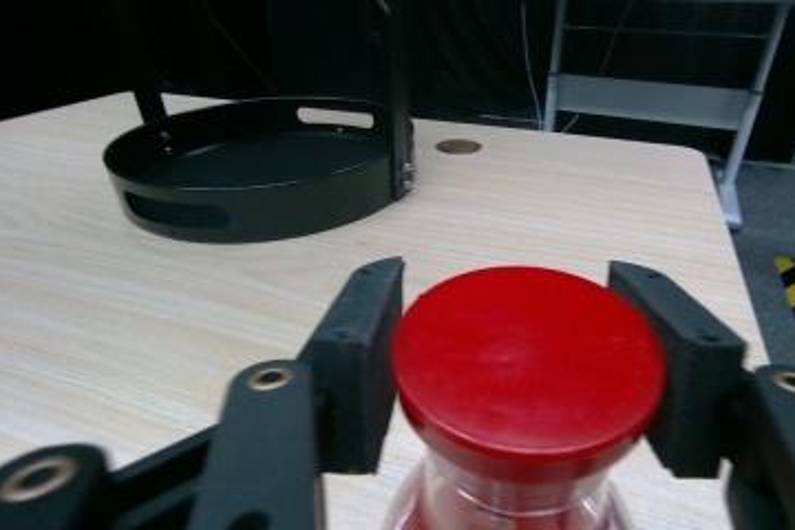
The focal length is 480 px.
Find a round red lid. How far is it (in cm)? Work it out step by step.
Pixel: (531, 358)
Opposite edges: (396, 374), (663, 374)
Span in the image = 663 - 396 = 267 px
Physical span ≈ 3.9 cm
Depth = focal length · physical span / span in the image = 480 · 3.9 / 267 = 7.0 cm
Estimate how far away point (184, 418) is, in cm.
20.8
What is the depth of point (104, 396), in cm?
21.8
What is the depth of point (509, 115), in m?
2.28
